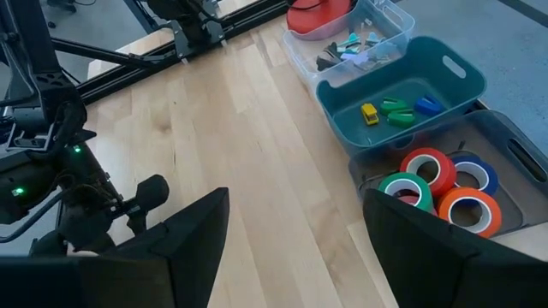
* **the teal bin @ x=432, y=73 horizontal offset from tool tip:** right by 248 millimetres
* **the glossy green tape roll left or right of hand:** right
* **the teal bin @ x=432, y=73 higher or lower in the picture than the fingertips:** higher
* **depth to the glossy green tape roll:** 349 millimetres
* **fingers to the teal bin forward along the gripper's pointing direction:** 372 millimetres
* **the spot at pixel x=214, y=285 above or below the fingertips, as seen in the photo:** below
